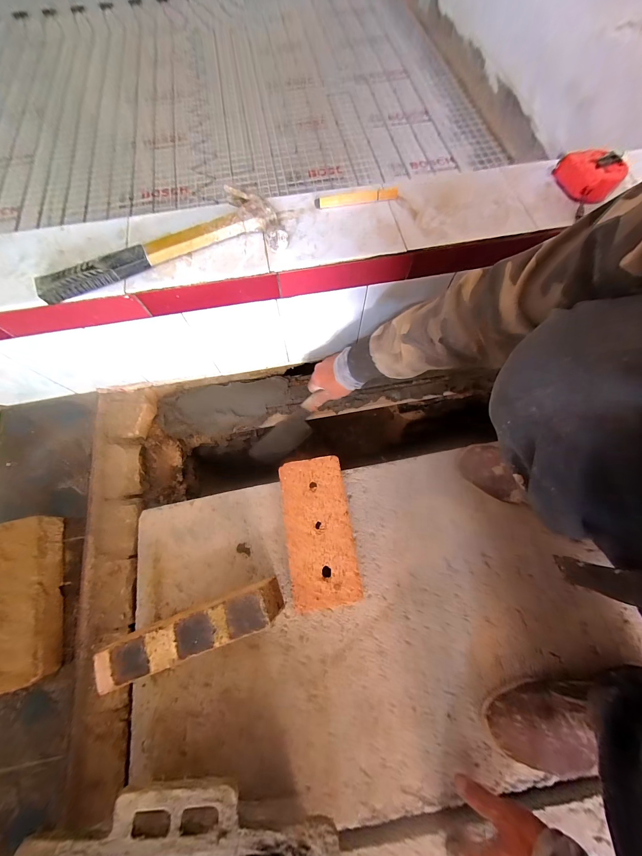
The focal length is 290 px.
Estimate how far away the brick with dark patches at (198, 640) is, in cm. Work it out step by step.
Opposite edges: (93, 673), (282, 596)
Real span across the line of sight ≈ 30.5 cm
Span in pixels = √((282 − 93)² + (673 − 596)²) = 204 px
Depth = focal length × real span / span in pixels = 290 × 30.5 / 204 = 43.4 cm
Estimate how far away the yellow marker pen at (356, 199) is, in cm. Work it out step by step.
Opposite edges: (314, 203), (398, 191)
Real span across the line of sight ≈ 12.9 cm
Span in pixels = √((398 − 314)² + (203 − 191)²) = 85 px
Depth = focal length × real span / span in pixels = 290 × 12.9 / 85 = 44.0 cm
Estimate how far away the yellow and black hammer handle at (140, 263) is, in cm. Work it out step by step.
Opposite edges: (37, 295), (245, 224)
Real span across the line of sight ≈ 29.9 cm
Span in pixels = √((245 − 37)² + (295 − 224)²) = 220 px
Depth = focal length × real span / span in pixels = 290 × 29.9 / 220 = 39.4 cm
